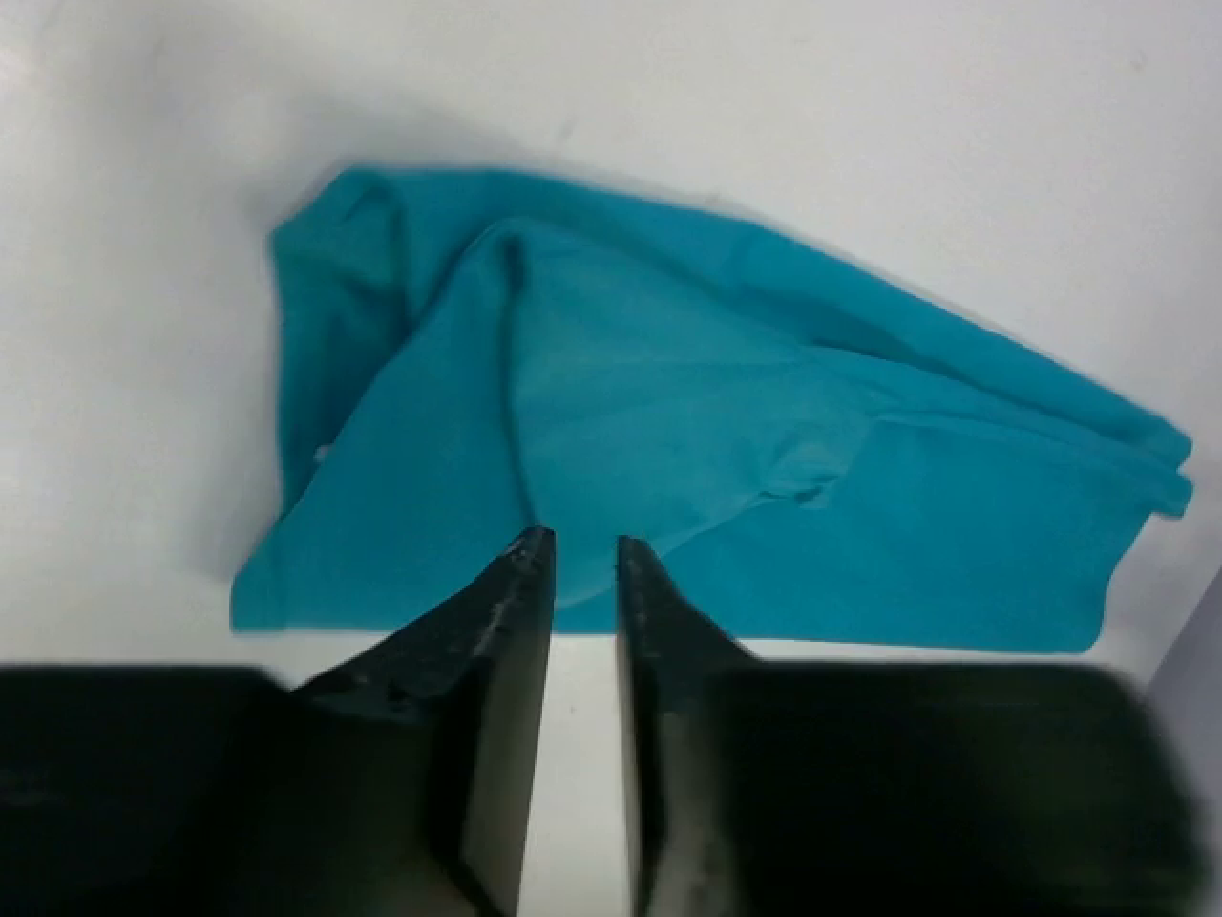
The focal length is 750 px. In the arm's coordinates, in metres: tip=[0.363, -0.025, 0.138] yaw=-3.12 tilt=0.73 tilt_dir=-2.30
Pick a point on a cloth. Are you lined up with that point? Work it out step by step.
Cloth: pixel (846, 463)
Spot straight below the gripper: (423, 420)
Gap right in the picture ≈ 0.175 m
Gap up in the picture ≈ -0.045 m
Picture right, in the arm's axes = (cos(yaw), sin(yaw)) = (cos(-3.12), sin(-3.12)) = (-1.000, -0.022)
Picture up, in the arm's axes = (-sin(yaw), cos(yaw)) = (0.022, -1.000)
Move = gap right × picture right + gap up × picture up = 0.175 × (-1.000, -0.022) + (-0.045) × (0.022, -1.000) = (-0.176, 0.041) m
Target = tip + move = (0.363, -0.025) + (-0.176, 0.041) = (0.187, 0.016) m
Distance to move = √((-0.176)² + 0.041²) = 0.181 m
Lined up (within 0.02 m)? 0.181 ≥ 0.02, so no
